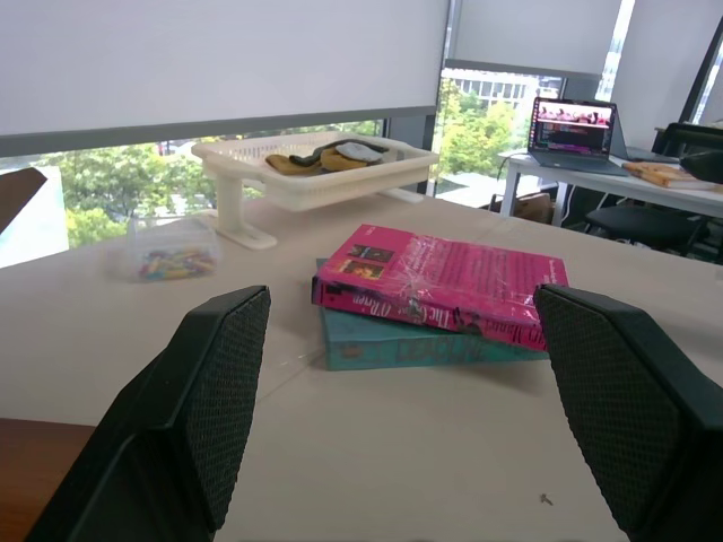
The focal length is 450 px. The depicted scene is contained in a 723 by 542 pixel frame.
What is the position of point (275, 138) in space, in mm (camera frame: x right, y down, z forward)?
(-150, -242, 783)

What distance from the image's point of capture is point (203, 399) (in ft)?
0.215

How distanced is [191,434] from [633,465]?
0.066 m

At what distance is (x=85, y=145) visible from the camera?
690 millimetres

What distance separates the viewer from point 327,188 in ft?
1.928

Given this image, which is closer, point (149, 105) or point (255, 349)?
point (255, 349)

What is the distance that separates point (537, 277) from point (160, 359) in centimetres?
41.2

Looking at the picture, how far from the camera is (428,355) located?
15.22 inches

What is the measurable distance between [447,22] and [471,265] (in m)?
1.232

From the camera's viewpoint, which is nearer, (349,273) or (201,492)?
(201,492)

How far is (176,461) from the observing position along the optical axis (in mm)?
60

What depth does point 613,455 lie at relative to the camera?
0.073 metres

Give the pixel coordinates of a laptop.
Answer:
(575, 125)

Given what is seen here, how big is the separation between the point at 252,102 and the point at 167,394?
3.084 ft

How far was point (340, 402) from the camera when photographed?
34.1 centimetres

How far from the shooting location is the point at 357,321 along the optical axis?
390 millimetres

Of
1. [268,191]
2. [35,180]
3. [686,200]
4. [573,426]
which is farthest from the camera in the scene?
[686,200]

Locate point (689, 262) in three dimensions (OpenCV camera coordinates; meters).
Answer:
(0.502, -0.021, 0.670)
